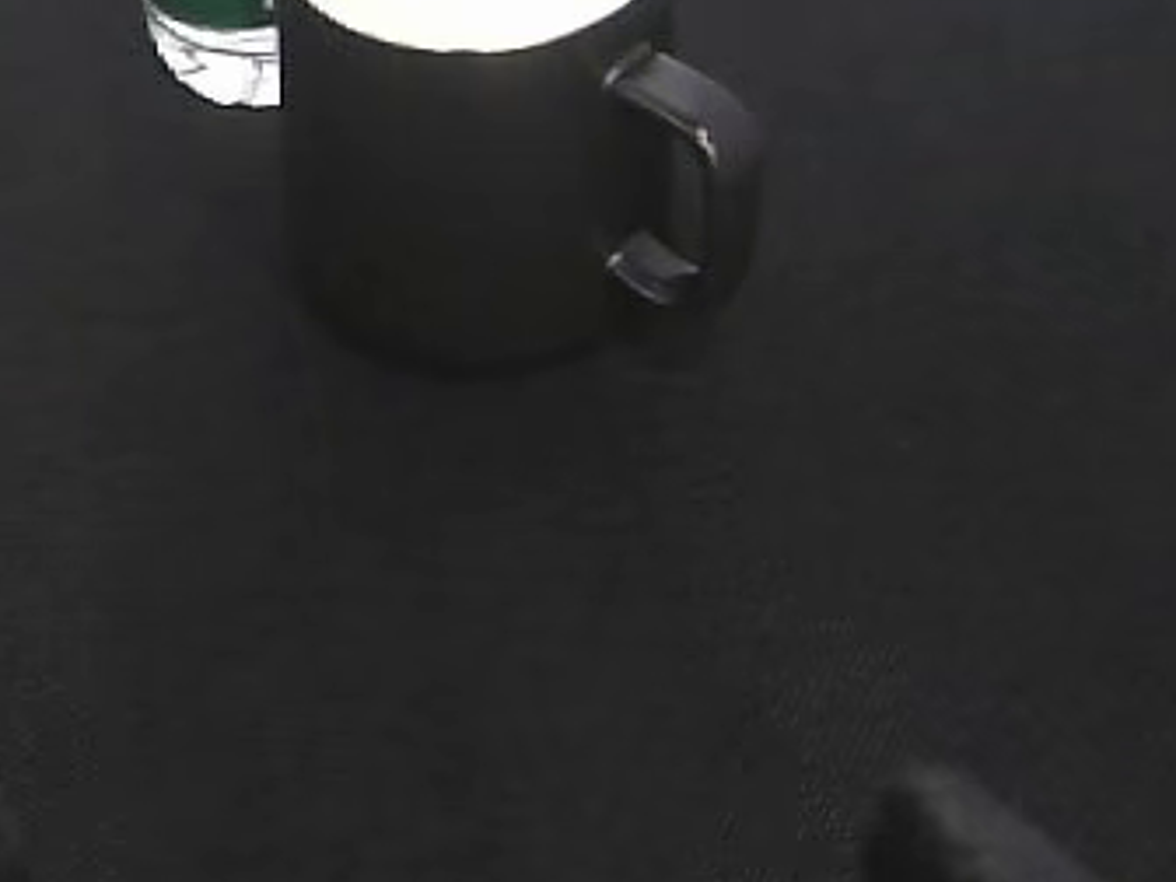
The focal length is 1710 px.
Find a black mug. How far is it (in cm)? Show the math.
Location: (484, 92)
Edges: (281, 99), (721, 84)
Apparent span = √((721 − 281)² + (99 − 84)²) = 440 px
True span ≈ 8.5 cm
Distance from the camera = focal length × true span / apparent span = 1710 × 8.5 / 440 = 33.0 cm
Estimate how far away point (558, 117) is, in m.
0.313
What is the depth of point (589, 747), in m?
0.303
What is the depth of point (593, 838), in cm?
29.3
